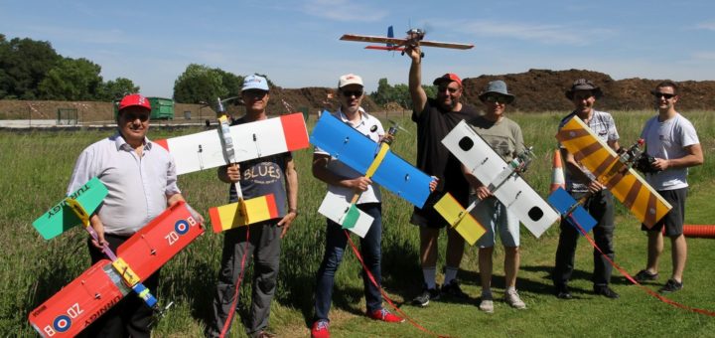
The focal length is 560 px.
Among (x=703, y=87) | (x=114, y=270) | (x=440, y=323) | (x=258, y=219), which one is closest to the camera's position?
(x=114, y=270)

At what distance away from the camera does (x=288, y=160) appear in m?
4.57

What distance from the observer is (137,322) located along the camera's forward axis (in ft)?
12.2

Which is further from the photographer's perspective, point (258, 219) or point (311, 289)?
point (311, 289)

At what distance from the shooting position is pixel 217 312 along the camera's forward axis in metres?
4.31

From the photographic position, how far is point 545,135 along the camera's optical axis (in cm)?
1698

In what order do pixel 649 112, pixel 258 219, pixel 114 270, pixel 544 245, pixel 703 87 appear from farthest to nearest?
pixel 703 87 → pixel 649 112 → pixel 544 245 → pixel 258 219 → pixel 114 270

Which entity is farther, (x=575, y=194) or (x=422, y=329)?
(x=575, y=194)

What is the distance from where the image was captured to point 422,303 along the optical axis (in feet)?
18.0

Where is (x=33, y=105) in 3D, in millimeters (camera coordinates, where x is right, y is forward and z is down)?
(-35315, 60500, -6868)

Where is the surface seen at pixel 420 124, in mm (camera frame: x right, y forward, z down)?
(627, 5523, -439)

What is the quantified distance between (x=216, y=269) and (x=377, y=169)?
1807mm

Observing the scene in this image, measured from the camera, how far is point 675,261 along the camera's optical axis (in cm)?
593

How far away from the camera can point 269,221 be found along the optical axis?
4.39 m

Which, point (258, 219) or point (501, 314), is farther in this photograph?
point (501, 314)

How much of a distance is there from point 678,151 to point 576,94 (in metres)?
1.25

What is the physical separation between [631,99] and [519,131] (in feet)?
162

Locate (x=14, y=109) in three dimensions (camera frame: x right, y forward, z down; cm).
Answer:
(-3706, 6000, -638)

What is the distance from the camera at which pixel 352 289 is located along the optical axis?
578 cm

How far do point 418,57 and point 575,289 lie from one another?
3164 millimetres

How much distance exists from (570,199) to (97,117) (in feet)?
219

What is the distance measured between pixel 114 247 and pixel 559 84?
53527 mm

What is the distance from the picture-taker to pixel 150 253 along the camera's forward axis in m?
3.50
